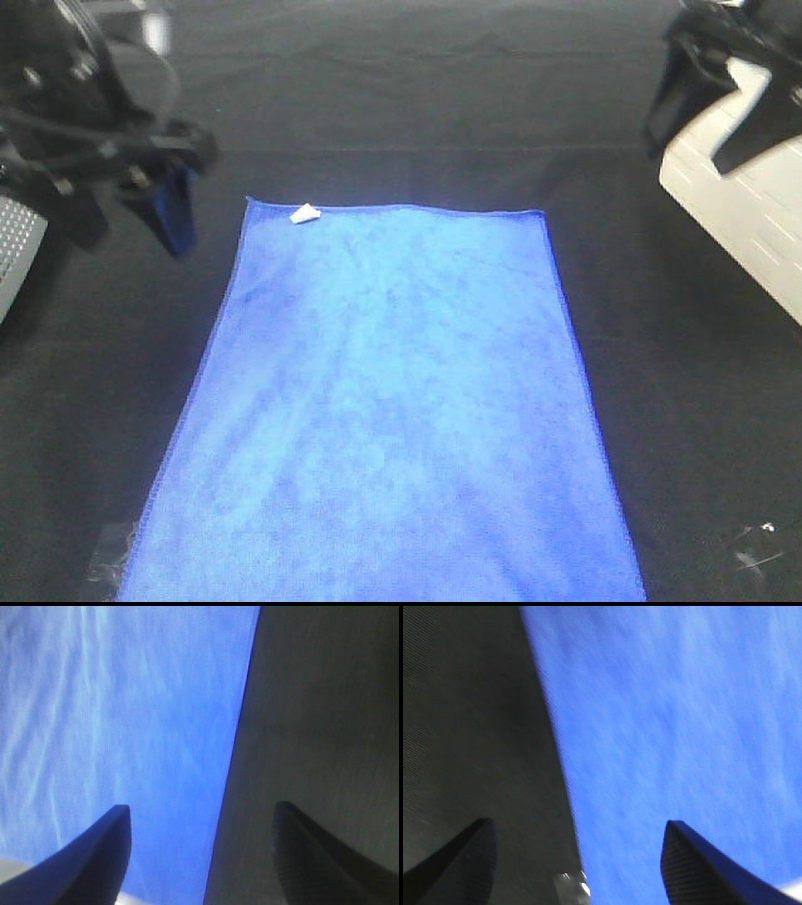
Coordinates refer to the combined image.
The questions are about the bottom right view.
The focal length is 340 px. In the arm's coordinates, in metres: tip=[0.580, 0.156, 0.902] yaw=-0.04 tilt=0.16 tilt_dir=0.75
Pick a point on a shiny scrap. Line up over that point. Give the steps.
Shiny scrap: pixel (572, 902)
Spot straight below the gripper: (554, 743)
Offset right in the picture ≈ 0.018 m
Offset up in the picture ≈ -0.153 m
Picture right, in the arm's axes = (cos(yaw), sin(yaw)) = (cos(-0.04), sin(-0.04)) = (0.999, -0.040)
Picture up, in the arm's axes = (-sin(yaw), cos(yaw)) = (0.040, 0.999)
Move = offset right × picture right + offset up × picture up = 0.018 × (0.999, -0.040) + (-0.153) × (0.040, 0.999) = (0.012, -0.154) m
Target = tip + move = (0.580, 0.156) + (0.012, -0.154) = (0.592, 0.002) m
Distance to move = √(0.012² + (-0.154)²) = 0.154 m
Already lined up (within 0.02 m)? 0.154 ≥ 0.02, so no
